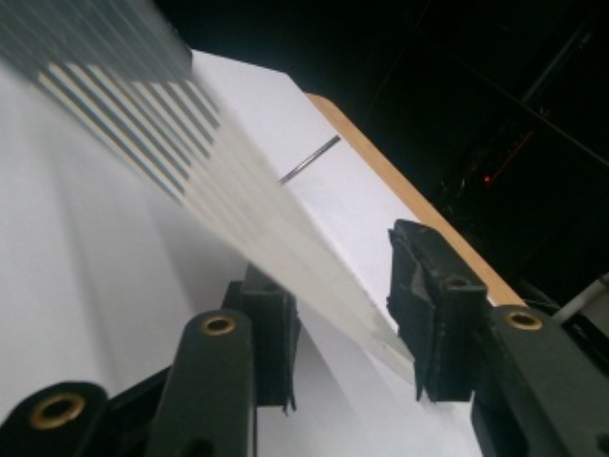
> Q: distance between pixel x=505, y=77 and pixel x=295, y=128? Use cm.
129.4
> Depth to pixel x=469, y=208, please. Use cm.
200.8
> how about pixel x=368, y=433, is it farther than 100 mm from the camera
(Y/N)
Y
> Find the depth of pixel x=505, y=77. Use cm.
148.4
